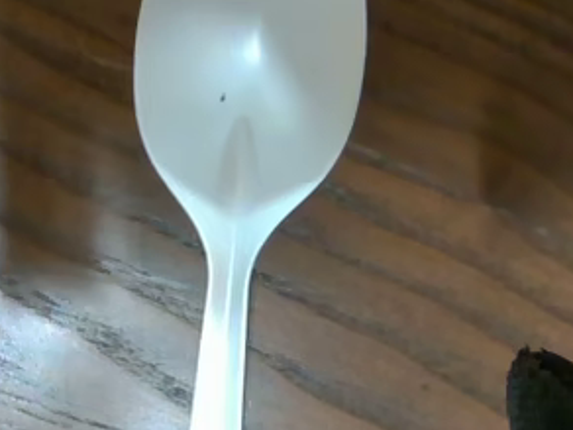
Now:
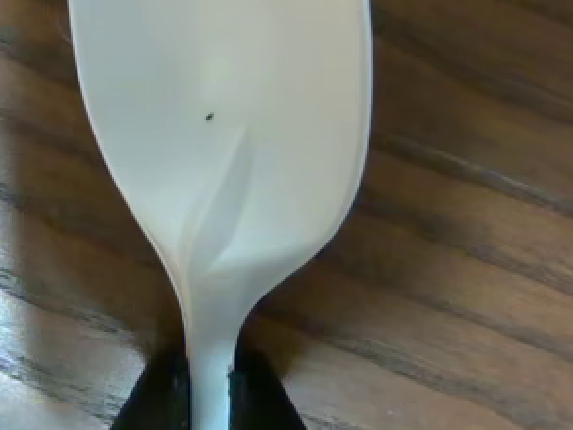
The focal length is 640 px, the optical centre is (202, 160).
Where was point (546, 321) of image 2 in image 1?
[434, 277]
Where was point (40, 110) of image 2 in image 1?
[63, 102]
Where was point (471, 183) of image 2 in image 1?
[374, 167]
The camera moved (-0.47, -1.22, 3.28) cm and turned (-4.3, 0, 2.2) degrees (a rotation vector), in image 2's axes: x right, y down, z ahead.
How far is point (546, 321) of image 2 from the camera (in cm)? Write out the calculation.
Match in image 1: (434, 277)
Lens distortion: small
With the camera's turn undone = (434, 277) rotated by (4.3, 0, -2.2) degrees = (435, 219)
Disparity in x = 435 - 546 = -111 px
Pixels from centre = 435 - 202 = 233 px
Depth = (focal length * move right - pixels from centre * move ahead) / disparity = (640 * (-0.47) - 233 * 3.28) / (-111) = (-300.8 - 764.24) / (-111) = -1065.04 / (-111) = 9.6 cm
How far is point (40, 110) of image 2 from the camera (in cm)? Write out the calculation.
Match in image 1: (63, 102)
Lens distortion: small
With the camera's turn undone = (63, 102) rotated by (4.3, 0, -2.2) degrees = (59, 59)
Disparity in y = 59 - 110 = -51 px
Pixels from centre = 59 - 160 = -101 px
Depth = (focal length * move down - pixels from centre * move ahead) / disparity = (640 * (-1.22) - (-101) * 3.28) / (-51) = (-780.8 - (-331.28)) / (-51) = -449.52 / (-51) = 8.8 cm
